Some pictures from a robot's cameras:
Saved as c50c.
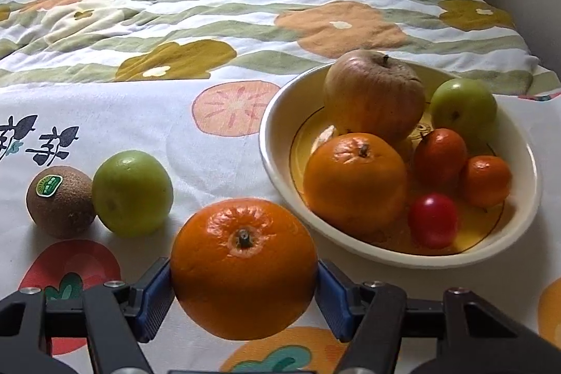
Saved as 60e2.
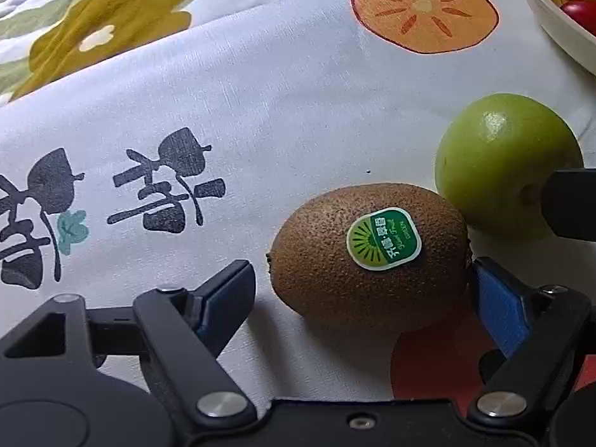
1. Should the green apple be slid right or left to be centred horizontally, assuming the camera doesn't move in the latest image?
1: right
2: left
2
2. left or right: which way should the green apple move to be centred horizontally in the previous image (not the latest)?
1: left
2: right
2
